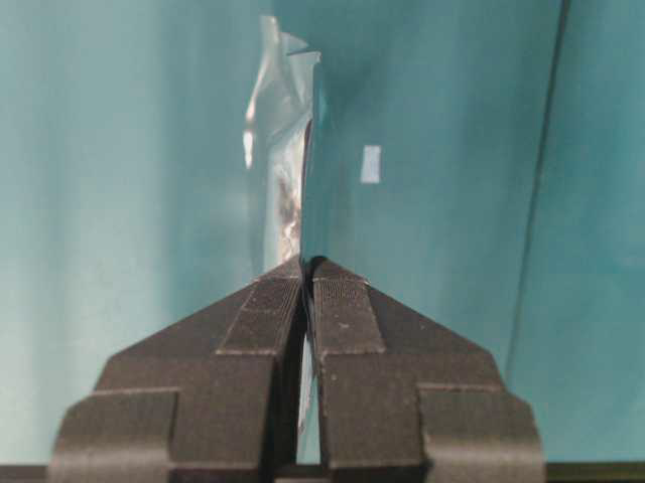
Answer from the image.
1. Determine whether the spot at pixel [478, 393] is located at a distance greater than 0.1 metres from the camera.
no
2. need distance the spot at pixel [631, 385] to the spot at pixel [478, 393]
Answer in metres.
0.348 metres
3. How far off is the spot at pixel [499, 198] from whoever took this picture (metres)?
0.330 metres
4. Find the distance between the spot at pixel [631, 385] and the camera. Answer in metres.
0.381 metres
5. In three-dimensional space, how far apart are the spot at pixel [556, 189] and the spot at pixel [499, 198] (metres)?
0.030 metres
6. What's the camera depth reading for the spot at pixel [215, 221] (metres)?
0.314 metres
